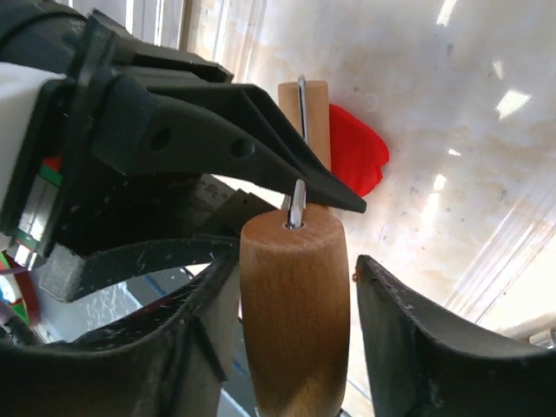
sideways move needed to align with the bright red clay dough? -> right 4.0 cm
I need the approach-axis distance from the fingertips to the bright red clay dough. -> roughly 10.5 cm
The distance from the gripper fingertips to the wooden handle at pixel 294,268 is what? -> roughly 4.0 cm
